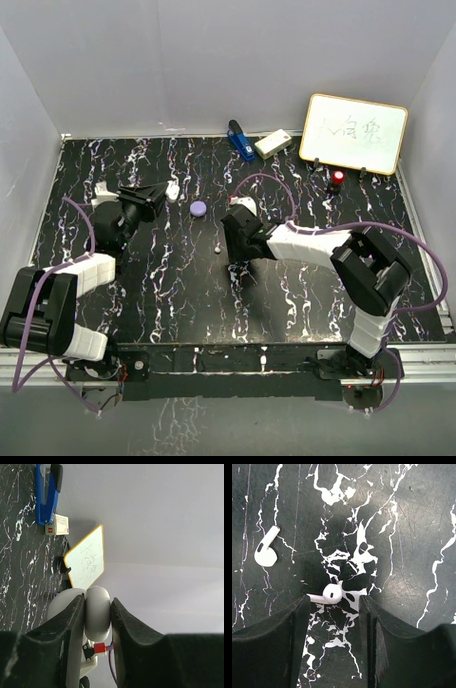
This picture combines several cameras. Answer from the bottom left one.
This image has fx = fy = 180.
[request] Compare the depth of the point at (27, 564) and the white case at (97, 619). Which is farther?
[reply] The point at (27, 564)
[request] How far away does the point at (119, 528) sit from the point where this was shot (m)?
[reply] About 0.709 m
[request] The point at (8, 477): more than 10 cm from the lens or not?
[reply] Yes
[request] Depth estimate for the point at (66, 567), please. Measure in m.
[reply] About 0.624 m
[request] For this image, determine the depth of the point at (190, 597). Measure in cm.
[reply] About 88.5 cm
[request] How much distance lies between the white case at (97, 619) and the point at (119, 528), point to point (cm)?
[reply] About 62.0 cm
